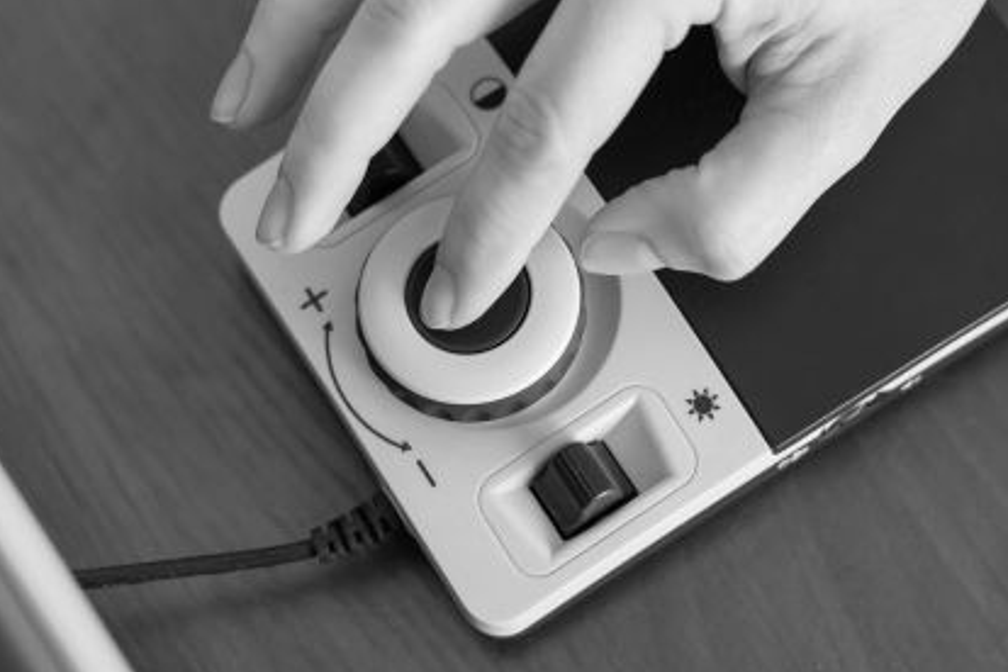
The range from the camera to the black cable at <315, 546> is 43.1 centimetres.
The distance from the camera to the white electronic device at <580, 361> is 43.6 centimetres.
The distance of the spot at <992, 517> from the white electronic device at <580, 361> is about 8.2 centimetres.
From the viewpoint of this photo, the spot at <181, 84> is 47.7 centimetres away.
As the crow flies, the black cable at <315, 546> to the spot at <295, 25> is 9.6 centimetres.
The camera sees the spot at <992, 517> at a depth of 43.9 centimetres.
Looking through the camera, the spot at <295, 25> is about 44.0 centimetres away.
